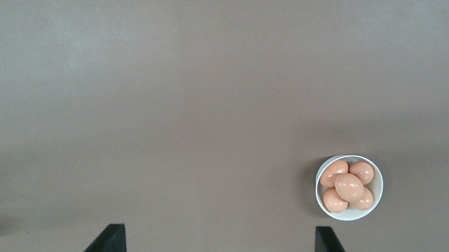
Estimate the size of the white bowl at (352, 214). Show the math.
True size ≈ 11.5 cm
Edges: (316, 187), (382, 187)
Size in the image = 382 - 316 = 66 px
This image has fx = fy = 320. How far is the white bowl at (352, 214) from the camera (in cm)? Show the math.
Depth = focal length * true size / size in the image = 320 * 11.5 / 66 = 55.8 cm
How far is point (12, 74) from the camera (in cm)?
55.0
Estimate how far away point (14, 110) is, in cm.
55.9
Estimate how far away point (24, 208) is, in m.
0.587
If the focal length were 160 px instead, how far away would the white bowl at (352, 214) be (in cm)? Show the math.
Depth = focal length * true size / size in the image = 160 * 11.5 / 66 = 27.9 cm
